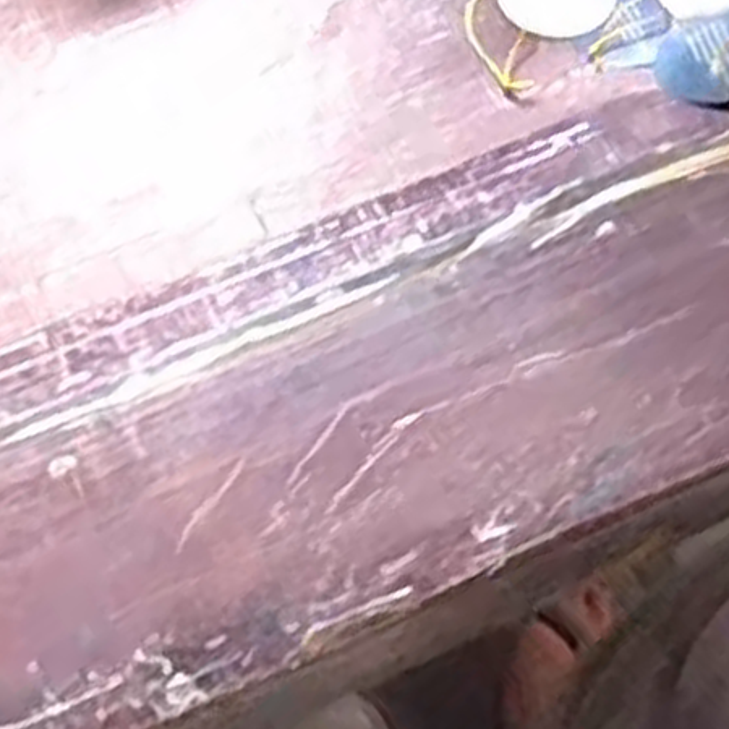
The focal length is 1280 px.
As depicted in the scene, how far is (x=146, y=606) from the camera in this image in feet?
1.506

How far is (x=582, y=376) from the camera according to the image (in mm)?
482

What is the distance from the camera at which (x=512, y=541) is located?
1.497 ft

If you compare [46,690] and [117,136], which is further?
[117,136]

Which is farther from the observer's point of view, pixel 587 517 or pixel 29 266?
pixel 29 266

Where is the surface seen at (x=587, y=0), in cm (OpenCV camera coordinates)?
(10.4, -17.0, 58.3)

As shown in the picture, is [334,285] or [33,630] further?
[334,285]

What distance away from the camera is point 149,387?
0.504m

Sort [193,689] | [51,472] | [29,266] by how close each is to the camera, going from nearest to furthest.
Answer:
[193,689] < [51,472] < [29,266]

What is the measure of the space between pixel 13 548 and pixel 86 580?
0.104 feet

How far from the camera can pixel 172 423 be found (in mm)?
494

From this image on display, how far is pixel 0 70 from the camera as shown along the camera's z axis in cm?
60.5

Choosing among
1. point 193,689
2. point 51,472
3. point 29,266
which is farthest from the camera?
point 29,266

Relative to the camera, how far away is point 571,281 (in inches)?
19.90

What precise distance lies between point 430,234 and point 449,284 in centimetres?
2.6

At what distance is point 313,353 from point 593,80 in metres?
0.181

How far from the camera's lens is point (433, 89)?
22.51 inches

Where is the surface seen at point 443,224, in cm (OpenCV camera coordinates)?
(3.3, -5.8, 52.7)

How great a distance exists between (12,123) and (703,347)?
327 millimetres

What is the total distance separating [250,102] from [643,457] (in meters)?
0.248

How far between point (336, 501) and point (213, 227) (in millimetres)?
140

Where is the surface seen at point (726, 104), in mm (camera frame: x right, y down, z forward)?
(157, -112, 541)

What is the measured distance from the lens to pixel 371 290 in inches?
20.29
